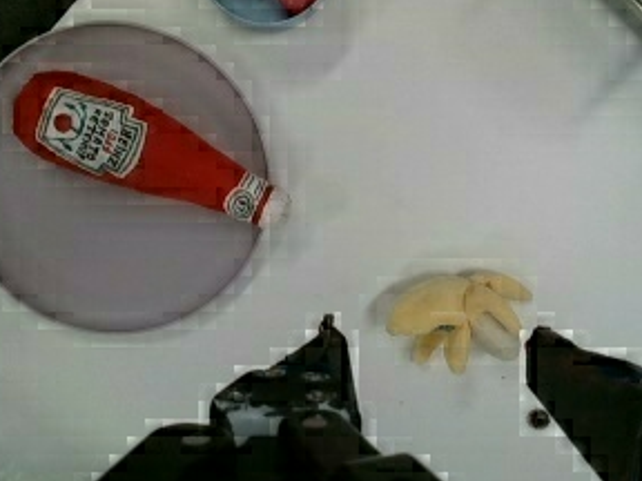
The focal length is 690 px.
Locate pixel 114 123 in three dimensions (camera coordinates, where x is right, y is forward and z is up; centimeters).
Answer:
(-15.1, 50.1, 8.6)

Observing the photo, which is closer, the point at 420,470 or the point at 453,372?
the point at 420,470

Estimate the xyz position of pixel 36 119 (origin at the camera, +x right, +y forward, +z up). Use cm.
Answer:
(-20.7, 49.8, 8.9)

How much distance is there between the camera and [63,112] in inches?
19.57

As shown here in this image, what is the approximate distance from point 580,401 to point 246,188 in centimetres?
38.8

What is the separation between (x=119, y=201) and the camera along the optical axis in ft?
1.803

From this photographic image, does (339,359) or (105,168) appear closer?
(339,359)

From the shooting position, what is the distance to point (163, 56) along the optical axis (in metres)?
0.539

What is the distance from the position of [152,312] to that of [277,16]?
25.9cm

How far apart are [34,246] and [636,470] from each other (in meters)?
0.506

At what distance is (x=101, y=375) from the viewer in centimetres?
57.0

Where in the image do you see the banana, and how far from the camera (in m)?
(460,312), 0.560 m

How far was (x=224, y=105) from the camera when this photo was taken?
545 mm

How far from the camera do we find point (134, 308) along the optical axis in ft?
1.829

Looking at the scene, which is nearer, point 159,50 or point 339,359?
point 339,359

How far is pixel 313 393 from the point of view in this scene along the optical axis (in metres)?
0.123

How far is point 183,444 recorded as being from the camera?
0.335 feet

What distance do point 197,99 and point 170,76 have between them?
0.089 feet
